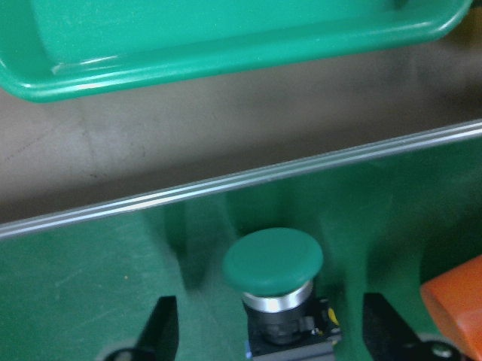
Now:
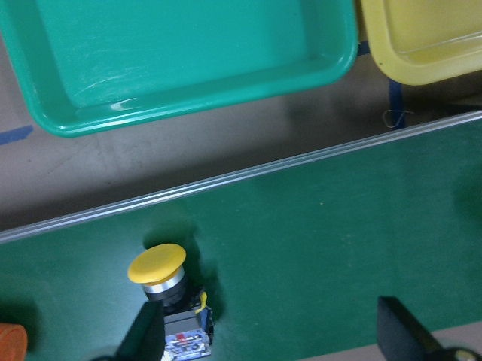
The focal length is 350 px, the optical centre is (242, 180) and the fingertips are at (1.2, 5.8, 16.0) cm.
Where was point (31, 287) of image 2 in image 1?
out of view
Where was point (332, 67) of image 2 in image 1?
[437, 16]
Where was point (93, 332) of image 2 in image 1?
out of view
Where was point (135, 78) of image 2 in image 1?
[145, 23]
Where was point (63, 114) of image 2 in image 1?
[33, 68]
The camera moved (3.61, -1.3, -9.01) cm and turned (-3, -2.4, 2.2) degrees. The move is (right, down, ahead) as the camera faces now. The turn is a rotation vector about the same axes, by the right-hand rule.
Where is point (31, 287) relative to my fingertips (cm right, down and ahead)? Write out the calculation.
Same point in image 1: out of view, so can't triangulate
Depth ≈ 25.1 cm
Right of the camera = (x - centre x) * depth / focal length = (31 - 242) * 25.1 / 350 = -15.1 cm
Down from the camera = (y - centre y) * depth / focal length = (287 - 180) * 25.1 / 350 = 7.7 cm
Offset = (right, down, depth) - fingertips = (-15.1, 7.7, 25.1) - (1.2, 5.8, 16.0) = (-16.3, 1.9, 9.1) cm
Would the fingertips close on that exact spot? no
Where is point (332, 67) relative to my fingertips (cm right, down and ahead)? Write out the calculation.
Same point in image 1: (437, 16)
Lens distortion: small
Corrected for the turn = (437, 16) rotated by (3, 2.4, -2.2) degrees = (455, -20)
Disparity in x = 455 - 332 = 123 px
Pixels from centre = 455 - 242 = 213 px
Depth = (focal length * move right - pixels from centre * move ahead) / disparity = (350 * 3.61 - 213 * (-9.01)) / 123 = (1263.5 - (-1919.13)) / 123 = 3182.63 / 123 = 25.9 cm
Right of the camera = (x - centre x) * depth / focal length = (332 - 242) * 25.9 / 350 = 6.7 cm
Down from the camera = (y - centre y) * depth / focal length = (67 - 180) * 25.9 / 350 = -8.4 cm
Offset = (right, down, depth) - fingertips = (6.7, -8.4, 25.9) - (1.2, 5.8, 16.0) = (5.5, -14.2, 9.9) cm
Would the fingertips close on that exact spot? no
